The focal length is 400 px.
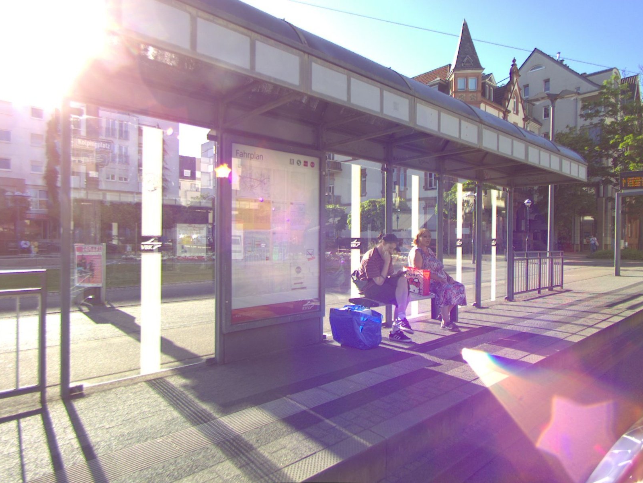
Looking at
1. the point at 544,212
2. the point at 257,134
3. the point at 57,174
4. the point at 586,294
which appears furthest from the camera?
the point at 57,174

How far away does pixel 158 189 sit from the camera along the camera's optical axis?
3.53m

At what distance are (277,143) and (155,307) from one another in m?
5.43

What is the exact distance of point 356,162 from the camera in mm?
5193

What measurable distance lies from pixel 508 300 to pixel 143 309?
23.6ft

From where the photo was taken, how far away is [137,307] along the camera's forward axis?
26.7 feet

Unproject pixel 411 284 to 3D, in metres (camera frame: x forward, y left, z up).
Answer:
(4.83, -1.08, -0.50)

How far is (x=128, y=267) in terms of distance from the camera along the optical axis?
49.3 feet

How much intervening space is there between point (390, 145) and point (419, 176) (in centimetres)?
81

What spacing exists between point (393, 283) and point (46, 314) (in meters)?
6.72

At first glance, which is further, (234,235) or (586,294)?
(586,294)

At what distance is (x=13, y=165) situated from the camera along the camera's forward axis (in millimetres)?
41101

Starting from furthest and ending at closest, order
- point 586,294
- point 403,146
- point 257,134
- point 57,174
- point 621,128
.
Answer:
point 57,174
point 621,128
point 586,294
point 403,146
point 257,134

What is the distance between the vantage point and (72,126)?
3.03 meters

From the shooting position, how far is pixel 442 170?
643cm

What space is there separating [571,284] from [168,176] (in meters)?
10.5

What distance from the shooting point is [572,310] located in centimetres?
645

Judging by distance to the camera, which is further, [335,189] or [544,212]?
[335,189]

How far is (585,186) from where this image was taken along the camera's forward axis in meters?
36.5

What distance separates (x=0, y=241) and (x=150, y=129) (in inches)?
1164

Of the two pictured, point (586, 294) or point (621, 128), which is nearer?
point (586, 294)

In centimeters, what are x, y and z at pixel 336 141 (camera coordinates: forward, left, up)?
(451, -16, 109)

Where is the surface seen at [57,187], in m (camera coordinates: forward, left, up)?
(43.75, 29.35, 5.78)
